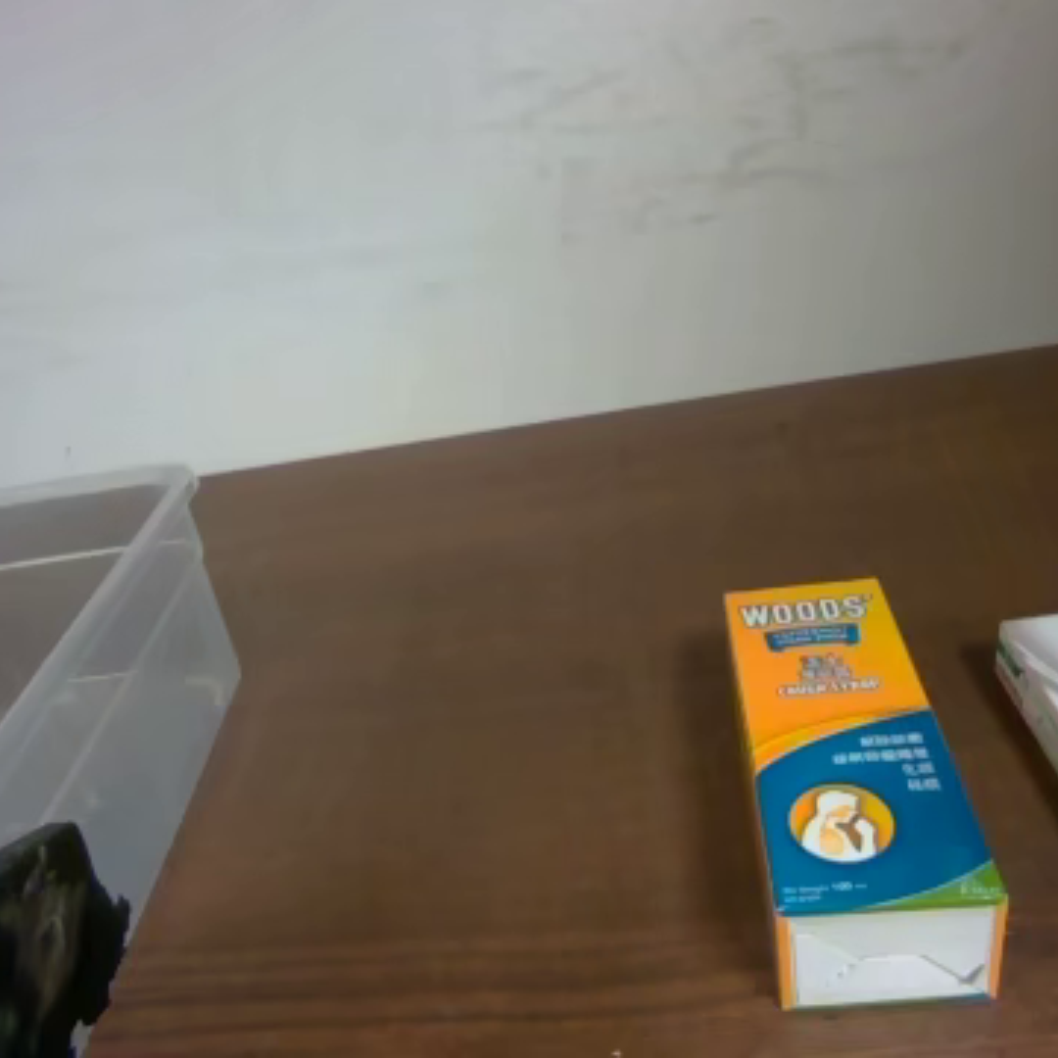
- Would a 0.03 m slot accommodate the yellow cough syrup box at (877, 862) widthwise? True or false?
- False
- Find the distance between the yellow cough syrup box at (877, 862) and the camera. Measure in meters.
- The depth is 0.239 m.
